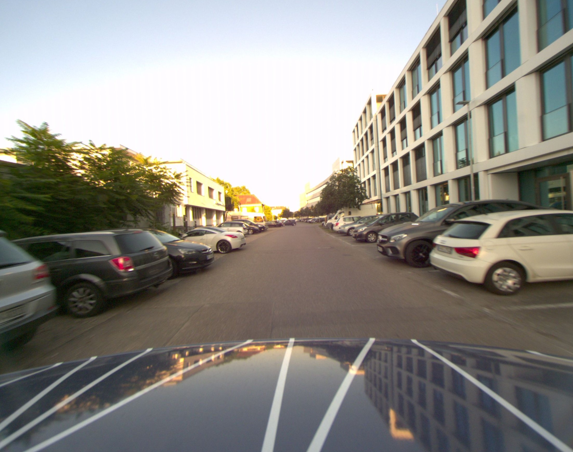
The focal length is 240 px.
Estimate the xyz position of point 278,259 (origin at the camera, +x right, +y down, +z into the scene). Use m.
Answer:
(-0.29, 1.36, 9.61)

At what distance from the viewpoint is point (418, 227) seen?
7260 mm

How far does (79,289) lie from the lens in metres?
4.08

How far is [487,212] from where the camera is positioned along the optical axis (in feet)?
24.4

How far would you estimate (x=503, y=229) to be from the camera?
4209 millimetres

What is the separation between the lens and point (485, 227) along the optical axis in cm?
449

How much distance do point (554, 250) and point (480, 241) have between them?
1034 millimetres

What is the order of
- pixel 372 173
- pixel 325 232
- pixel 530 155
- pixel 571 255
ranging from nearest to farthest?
1. pixel 571 255
2. pixel 530 155
3. pixel 325 232
4. pixel 372 173

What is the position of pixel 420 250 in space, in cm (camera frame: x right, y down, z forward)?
(365, 66, 634)

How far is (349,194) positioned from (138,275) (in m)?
20.4

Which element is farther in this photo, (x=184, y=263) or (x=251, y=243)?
(x=251, y=243)

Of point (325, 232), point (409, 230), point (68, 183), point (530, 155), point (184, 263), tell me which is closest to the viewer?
point (184, 263)

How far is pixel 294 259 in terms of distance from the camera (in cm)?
955

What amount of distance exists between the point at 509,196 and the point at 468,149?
3.50m

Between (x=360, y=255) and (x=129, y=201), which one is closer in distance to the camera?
(x=129, y=201)

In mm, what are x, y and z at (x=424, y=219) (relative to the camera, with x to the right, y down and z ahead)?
(4550, -212, 7654)

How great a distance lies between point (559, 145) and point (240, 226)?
19.5 metres

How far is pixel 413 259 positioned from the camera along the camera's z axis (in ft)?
21.6

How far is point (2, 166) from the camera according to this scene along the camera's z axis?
22.6 feet

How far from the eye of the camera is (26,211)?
18.5ft

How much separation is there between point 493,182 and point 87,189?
17.3 m

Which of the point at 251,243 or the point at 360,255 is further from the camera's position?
the point at 251,243

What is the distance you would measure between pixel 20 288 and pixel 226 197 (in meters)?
55.0
